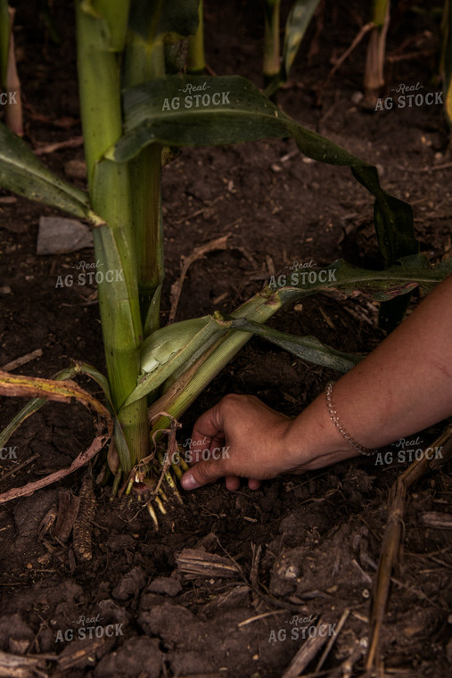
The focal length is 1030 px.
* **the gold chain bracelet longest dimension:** 6.6 centimeters
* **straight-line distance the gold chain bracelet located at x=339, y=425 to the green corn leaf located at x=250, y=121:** 26.2 centimeters
